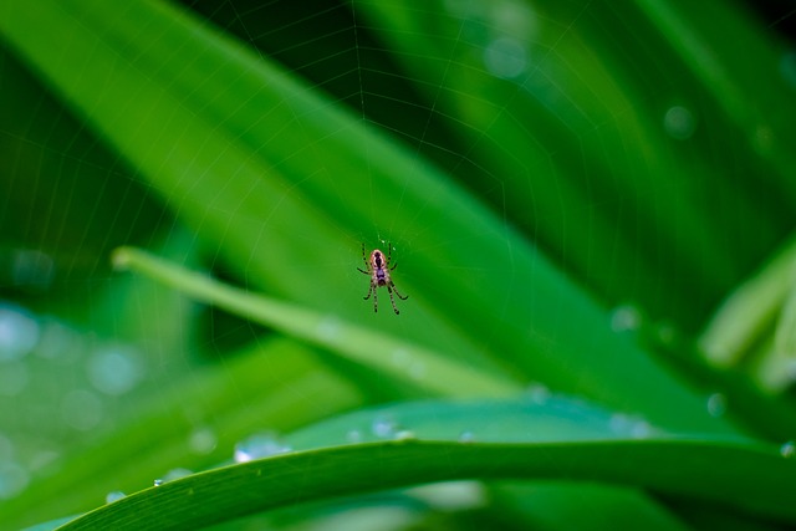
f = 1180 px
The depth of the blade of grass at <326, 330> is 22.1 centimetres.
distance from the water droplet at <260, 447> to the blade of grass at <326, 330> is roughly 3.0 centimetres
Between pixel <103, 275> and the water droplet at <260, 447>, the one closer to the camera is the water droplet at <260, 447>.
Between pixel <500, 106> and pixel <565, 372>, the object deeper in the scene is pixel <500, 106>.
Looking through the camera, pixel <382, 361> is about 22.2 centimetres away.
